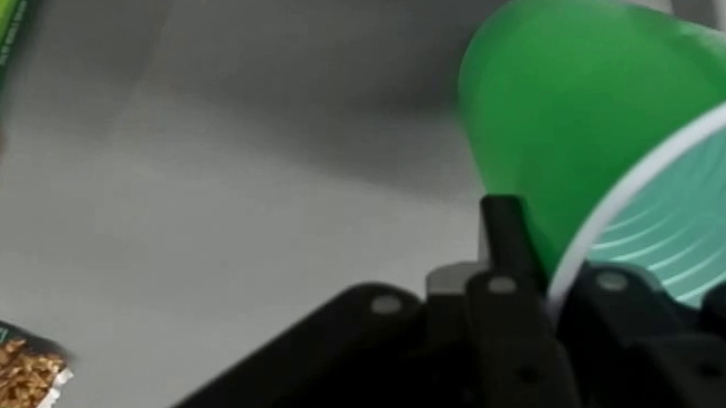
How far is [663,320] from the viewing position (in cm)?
11.9

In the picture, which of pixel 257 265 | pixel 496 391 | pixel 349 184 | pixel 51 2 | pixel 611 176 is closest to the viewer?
pixel 496 391

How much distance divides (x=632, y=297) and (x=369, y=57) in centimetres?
15.9

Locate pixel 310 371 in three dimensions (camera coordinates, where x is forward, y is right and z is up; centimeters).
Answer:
(10.6, -0.7, -2.2)

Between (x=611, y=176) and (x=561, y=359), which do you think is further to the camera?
(x=611, y=176)

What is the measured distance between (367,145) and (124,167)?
8.7 centimetres

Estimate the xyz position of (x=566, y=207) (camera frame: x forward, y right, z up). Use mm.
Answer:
(139, 35, -1)

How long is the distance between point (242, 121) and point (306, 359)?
7.11 inches

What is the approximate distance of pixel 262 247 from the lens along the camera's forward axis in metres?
0.315

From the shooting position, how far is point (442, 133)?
0.287 metres

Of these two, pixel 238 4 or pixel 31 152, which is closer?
pixel 238 4

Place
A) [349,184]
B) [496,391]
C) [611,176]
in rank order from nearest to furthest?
[496,391], [611,176], [349,184]

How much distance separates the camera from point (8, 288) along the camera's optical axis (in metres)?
0.320

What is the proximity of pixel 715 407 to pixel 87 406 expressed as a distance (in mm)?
326

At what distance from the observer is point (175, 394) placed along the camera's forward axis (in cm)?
36.4

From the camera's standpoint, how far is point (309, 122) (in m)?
0.281

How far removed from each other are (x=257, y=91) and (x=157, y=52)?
0.035m

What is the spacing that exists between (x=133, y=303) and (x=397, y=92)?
141 millimetres

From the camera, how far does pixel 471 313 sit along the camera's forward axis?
11.5 centimetres

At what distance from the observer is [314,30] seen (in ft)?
0.851

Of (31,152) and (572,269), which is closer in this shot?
(572,269)

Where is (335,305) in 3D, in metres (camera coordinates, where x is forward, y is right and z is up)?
(0.122, -0.004, -0.015)

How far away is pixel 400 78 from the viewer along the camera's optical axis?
0.273 metres
